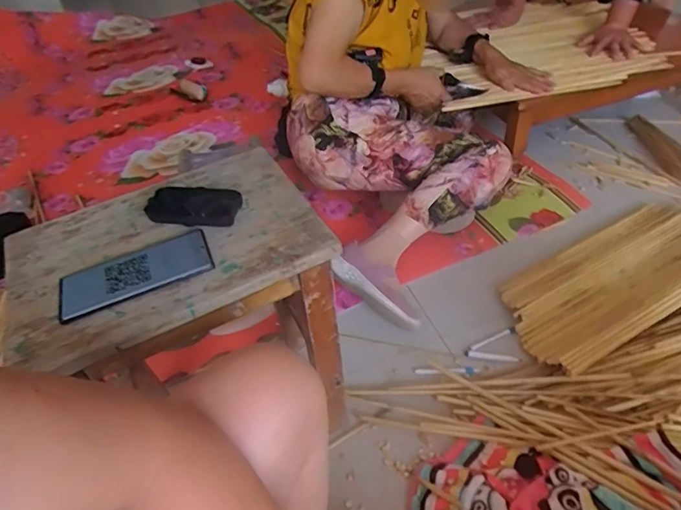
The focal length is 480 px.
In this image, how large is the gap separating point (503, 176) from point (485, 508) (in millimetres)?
673

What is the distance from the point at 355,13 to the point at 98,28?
5.254ft

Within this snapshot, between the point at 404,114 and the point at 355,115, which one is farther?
the point at 404,114

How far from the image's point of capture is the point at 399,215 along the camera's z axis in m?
1.04

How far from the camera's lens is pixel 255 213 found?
0.59m

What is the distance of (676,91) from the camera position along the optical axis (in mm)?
1542

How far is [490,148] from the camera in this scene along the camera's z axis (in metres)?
1.05

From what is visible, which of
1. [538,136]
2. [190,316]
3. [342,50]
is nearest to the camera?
[190,316]

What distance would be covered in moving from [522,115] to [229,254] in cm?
87.7

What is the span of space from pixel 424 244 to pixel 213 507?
910 mm

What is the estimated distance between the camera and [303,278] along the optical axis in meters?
0.54

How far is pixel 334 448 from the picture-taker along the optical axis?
815mm

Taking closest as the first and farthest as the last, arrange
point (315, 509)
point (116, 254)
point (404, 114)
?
point (315, 509)
point (116, 254)
point (404, 114)

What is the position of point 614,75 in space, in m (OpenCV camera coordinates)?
(0.658, -0.432, 1.148)

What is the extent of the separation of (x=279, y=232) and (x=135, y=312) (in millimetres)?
177

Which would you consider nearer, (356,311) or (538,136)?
(356,311)

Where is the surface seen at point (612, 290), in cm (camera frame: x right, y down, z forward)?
(55.0, 7.1, 96.7)

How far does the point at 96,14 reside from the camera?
7.343 feet

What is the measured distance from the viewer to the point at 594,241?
3.481 ft

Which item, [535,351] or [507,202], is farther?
[507,202]

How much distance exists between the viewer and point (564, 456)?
0.73 meters

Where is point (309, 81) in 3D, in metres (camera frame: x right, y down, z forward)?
(-0.065, -0.367, 1.008)

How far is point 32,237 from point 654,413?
3.080ft
